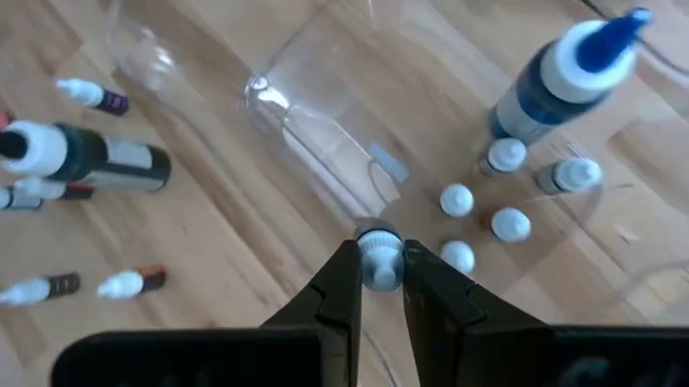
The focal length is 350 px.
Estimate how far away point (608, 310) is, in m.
0.21
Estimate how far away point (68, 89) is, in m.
0.23
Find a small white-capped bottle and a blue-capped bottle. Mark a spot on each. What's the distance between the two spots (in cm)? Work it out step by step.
Small white-capped bottle: pixel (573, 175), depth ≈ 17.9 cm
Blue-capped bottle: pixel (579, 66), depth ≈ 13.0 cm
Gap in the image plane ≈ 4.9 cm
Depth gap = 17.9 - 13.0 = 4.9 cm
Straight-line distance = √(gap in the image plane² + depth gap²) = √(4.9² + 4.9²) = 6.9 cm
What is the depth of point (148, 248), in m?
0.27
